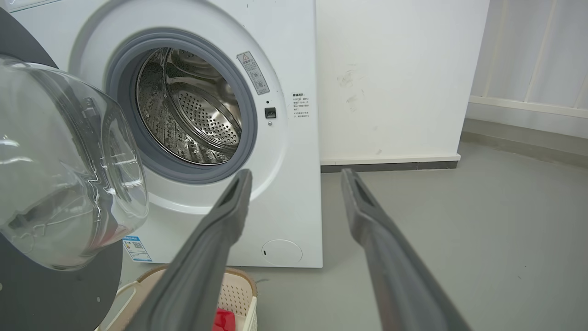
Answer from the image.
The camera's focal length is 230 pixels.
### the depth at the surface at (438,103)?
Approx. 0.983 m

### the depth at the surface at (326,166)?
Approx. 1.159 m

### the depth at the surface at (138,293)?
Approx. 0.511 m

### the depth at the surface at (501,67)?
Approx. 1.275 m

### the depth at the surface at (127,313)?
Approx. 0.472 m

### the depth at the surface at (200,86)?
Approx. 0.834 m

